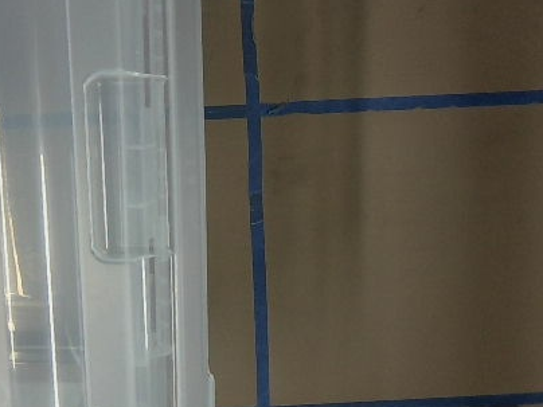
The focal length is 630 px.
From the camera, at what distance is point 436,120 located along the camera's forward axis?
0.468m

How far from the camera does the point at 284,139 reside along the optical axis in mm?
463

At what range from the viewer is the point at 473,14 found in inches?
17.96

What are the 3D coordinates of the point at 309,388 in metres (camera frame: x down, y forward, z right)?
(0.147, 0.498, 0.030)

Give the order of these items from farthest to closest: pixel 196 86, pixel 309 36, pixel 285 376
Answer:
pixel 285 376 > pixel 309 36 > pixel 196 86

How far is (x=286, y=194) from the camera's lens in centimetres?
47.0

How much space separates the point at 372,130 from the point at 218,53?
12.7cm

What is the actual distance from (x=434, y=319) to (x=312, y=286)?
0.100 metres

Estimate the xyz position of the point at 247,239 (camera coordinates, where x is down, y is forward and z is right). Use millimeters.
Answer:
(28, 474, -18)

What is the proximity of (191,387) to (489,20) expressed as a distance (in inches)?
13.19

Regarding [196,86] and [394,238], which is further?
[394,238]

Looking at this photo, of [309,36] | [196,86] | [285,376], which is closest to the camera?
[196,86]

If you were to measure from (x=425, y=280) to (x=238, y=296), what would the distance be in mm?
145

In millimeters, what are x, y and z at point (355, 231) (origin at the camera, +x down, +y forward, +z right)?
(21, 478, 64)

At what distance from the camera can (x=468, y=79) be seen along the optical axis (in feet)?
1.523

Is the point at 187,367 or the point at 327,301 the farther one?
the point at 327,301

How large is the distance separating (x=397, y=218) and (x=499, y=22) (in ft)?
0.525

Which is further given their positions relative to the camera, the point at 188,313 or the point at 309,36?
the point at 309,36

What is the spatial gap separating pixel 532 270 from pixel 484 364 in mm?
84

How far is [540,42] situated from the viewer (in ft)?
1.518

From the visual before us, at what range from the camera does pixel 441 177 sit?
0.475m

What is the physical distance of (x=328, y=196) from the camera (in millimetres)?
472

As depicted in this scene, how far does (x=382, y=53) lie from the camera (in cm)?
45.7
